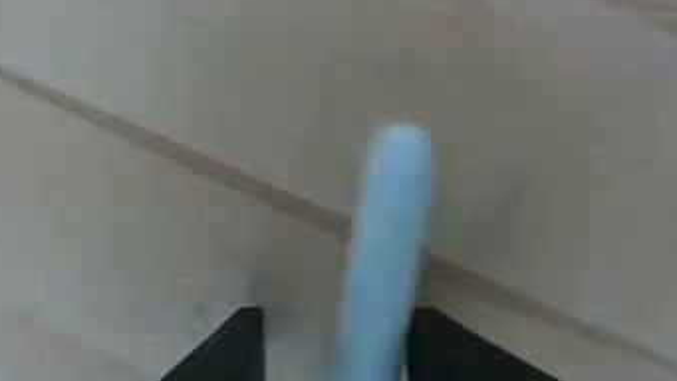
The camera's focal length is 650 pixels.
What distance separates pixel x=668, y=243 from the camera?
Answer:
Estimated at 9.5 centimeters.
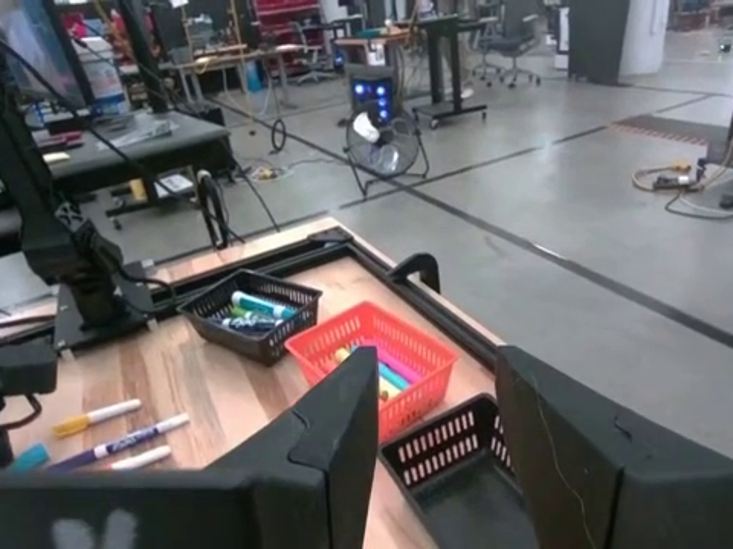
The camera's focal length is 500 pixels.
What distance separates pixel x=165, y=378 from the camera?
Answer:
Estimated at 59.6 centimeters.
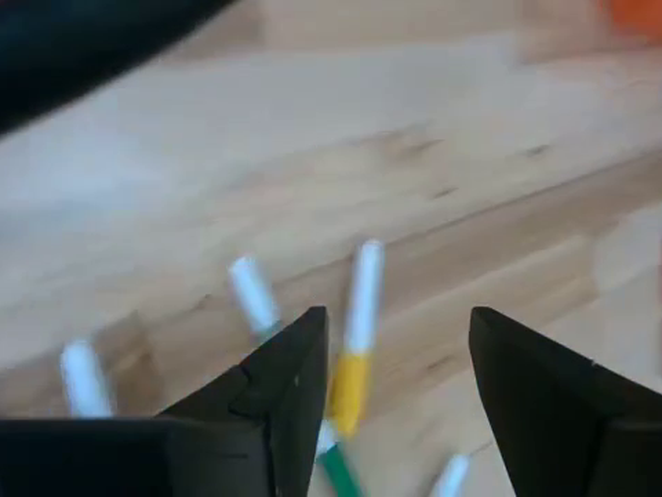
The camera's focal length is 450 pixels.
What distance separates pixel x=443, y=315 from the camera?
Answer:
Estimated at 23.2 centimeters.
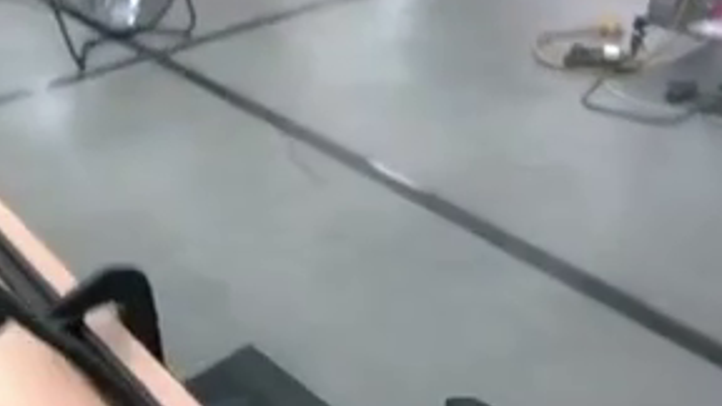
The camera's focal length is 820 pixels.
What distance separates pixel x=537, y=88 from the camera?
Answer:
Estimated at 304.4 centimeters.
